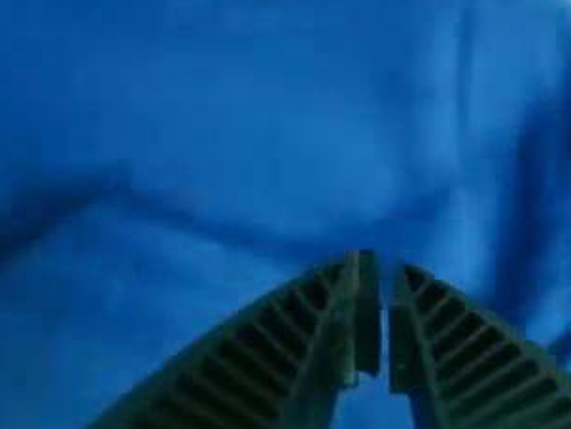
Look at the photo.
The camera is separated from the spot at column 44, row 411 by 0.22 m.
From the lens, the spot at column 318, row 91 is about 0.19 m away.
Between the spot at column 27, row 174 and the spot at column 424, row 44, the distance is 0.09 m.
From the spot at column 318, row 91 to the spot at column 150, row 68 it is 0.04 m.
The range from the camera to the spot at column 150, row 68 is 0.19 m.
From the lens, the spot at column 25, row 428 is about 0.22 m away.
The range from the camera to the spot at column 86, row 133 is 0.20 m.
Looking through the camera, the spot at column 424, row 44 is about 0.18 m away.
